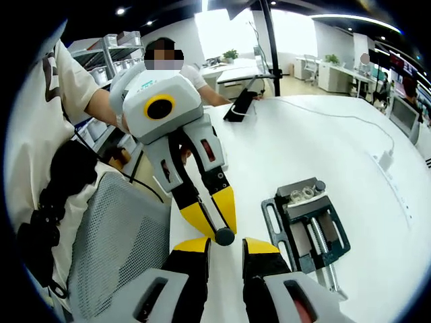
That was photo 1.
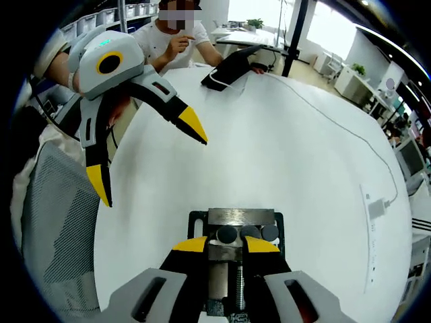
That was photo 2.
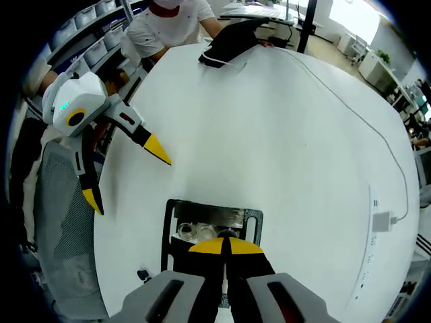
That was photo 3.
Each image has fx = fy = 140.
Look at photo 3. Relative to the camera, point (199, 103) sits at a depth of 25.0 cm.
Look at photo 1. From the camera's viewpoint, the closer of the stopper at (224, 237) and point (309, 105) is the stopper at (224, 237).
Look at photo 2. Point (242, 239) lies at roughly 12.6 cm from the camera.
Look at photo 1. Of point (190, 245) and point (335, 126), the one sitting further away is point (335, 126).
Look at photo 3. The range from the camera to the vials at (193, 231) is 14.0 cm.
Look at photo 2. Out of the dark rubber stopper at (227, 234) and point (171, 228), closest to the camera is the dark rubber stopper at (227, 234).
